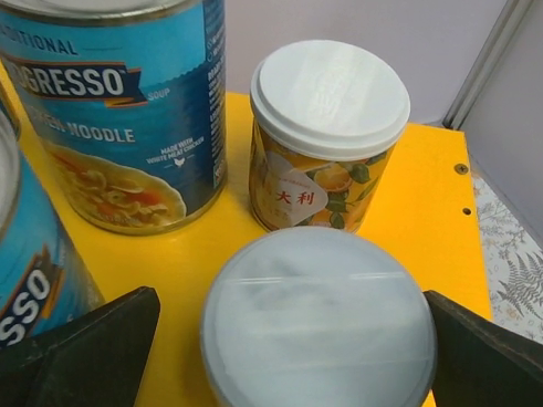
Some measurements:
Question: Which of the short white-lidded can seen at column 320, row 346 or the grey-lidded can seen at column 114, row 56 would come nearer the other if slid rightward in the camera's view?
a. the grey-lidded can
b. the short white-lidded can
Answer: a.

Question: To slide the short pale-lidded can seen at column 330, row 103 until it touches the grey-lidded can seen at column 114, row 56, which way, right or left, must the short pale-lidded can seen at column 330, row 103 be pushed as seen in the image?
a. left
b. right
Answer: a.

Question: Suppose the picture is drawn on a screen starting at its top row. Which shows up first, the short white-lidded can seen at column 320, row 346 or the short pale-lidded can seen at column 330, row 103?
a. the short pale-lidded can
b. the short white-lidded can
Answer: a.

